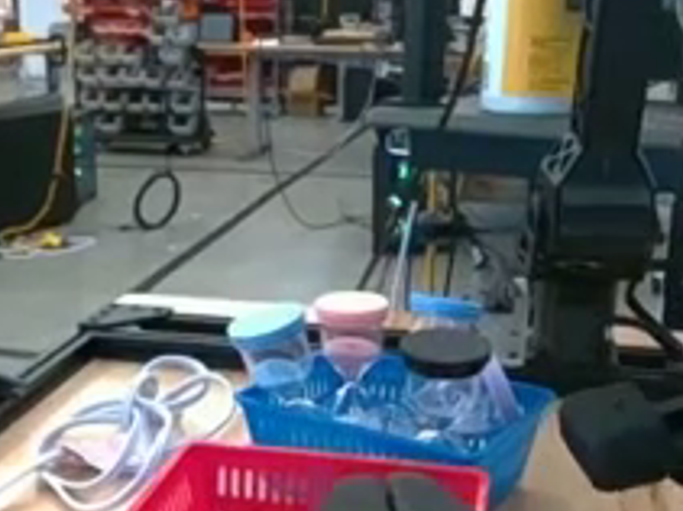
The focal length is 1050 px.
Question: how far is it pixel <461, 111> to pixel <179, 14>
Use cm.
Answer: 405.3 cm

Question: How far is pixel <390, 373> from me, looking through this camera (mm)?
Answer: 599 mm

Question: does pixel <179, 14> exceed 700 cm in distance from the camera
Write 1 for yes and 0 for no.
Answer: 0

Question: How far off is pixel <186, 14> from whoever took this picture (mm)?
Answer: 5016 mm

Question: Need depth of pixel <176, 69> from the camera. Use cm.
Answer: 508.8 cm

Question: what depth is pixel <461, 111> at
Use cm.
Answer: 117.3 cm

